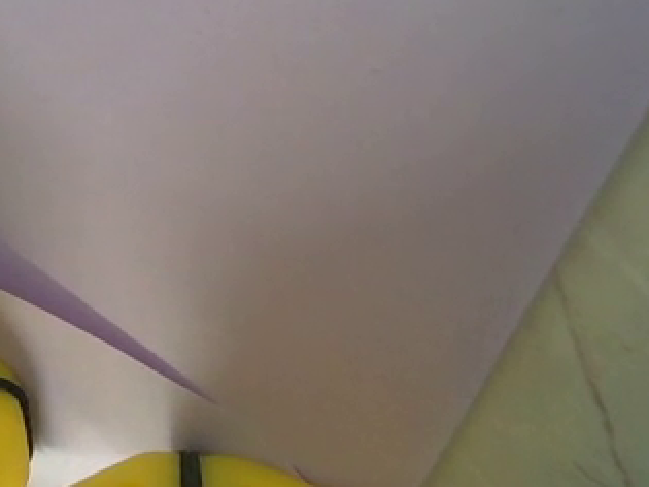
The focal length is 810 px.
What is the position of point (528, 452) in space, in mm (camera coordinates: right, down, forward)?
(17, 18, 74)

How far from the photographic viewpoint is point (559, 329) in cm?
6.7

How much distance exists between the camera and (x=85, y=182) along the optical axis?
80mm

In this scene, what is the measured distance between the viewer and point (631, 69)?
0.056m

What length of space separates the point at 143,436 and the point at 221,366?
0.018 meters

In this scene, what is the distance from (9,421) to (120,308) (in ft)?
0.078

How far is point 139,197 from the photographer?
3.08 inches

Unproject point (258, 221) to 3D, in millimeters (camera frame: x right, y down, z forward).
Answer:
(-6, -2, 74)

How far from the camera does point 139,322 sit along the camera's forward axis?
0.086m

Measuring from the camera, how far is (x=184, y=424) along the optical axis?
91 mm

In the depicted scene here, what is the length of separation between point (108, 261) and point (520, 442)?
0.142ft

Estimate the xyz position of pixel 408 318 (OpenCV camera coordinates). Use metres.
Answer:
(0.007, 0.006, 0.072)

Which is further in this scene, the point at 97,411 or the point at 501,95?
the point at 97,411

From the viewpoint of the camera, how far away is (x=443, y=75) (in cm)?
6.1

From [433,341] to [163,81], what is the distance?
0.033 meters

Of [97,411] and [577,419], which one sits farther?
[97,411]

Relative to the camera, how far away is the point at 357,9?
0.200ft

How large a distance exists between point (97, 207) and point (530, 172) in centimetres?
4.3

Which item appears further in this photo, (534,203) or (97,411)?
(97,411)

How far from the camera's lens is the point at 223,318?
8.1cm

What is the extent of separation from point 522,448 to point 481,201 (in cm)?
2.3
